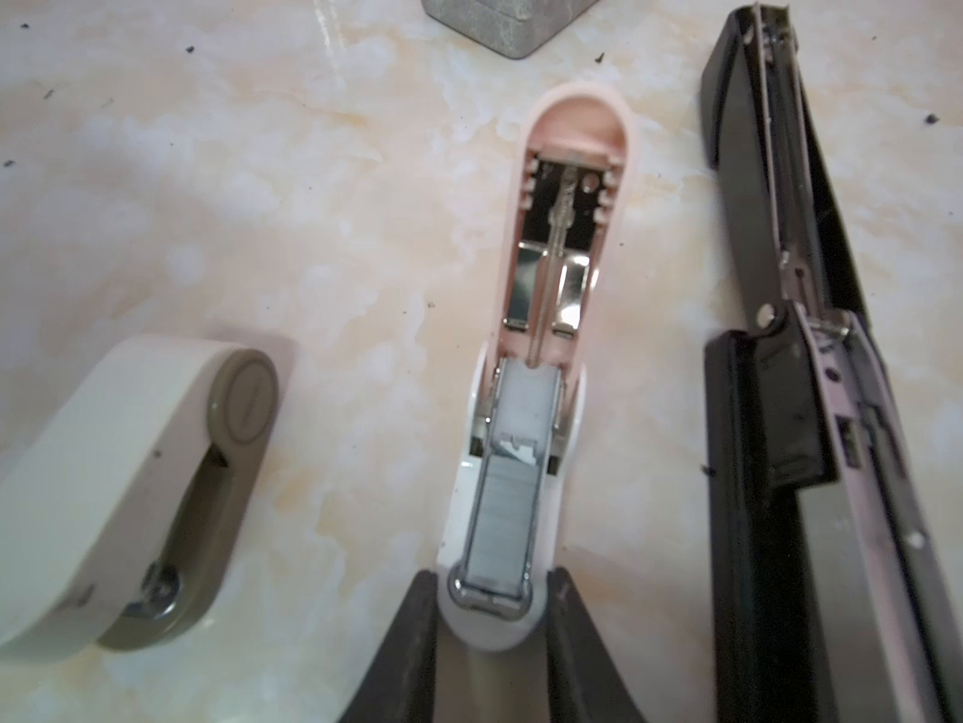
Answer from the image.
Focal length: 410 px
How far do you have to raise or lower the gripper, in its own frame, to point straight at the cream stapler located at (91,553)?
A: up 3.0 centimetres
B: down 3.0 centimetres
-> A
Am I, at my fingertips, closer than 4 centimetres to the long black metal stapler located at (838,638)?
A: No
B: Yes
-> A
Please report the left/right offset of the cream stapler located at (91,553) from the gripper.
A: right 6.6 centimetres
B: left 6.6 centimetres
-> B
